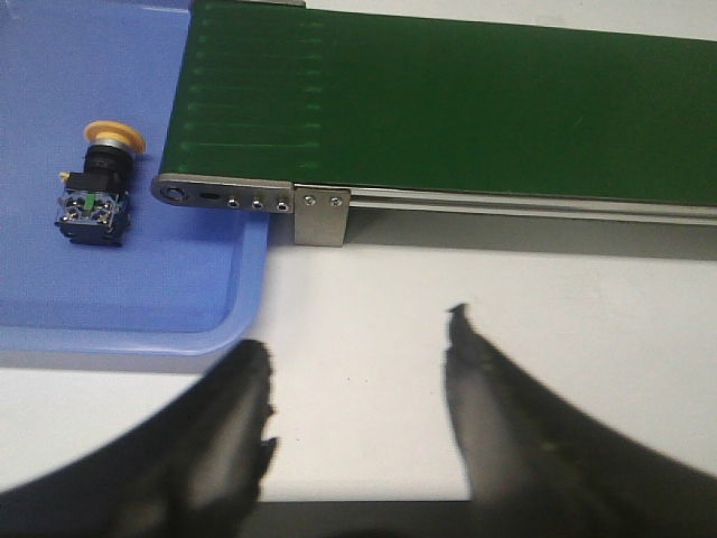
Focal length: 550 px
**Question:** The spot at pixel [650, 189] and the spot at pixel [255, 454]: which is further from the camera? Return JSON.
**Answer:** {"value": "spot at pixel [650, 189]"}

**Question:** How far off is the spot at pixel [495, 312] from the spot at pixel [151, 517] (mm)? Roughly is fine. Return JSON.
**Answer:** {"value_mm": 317}

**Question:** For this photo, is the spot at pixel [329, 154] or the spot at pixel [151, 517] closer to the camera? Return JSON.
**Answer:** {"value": "spot at pixel [151, 517]"}

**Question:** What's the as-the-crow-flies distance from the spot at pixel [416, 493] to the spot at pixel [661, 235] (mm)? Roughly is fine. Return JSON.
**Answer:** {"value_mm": 255}

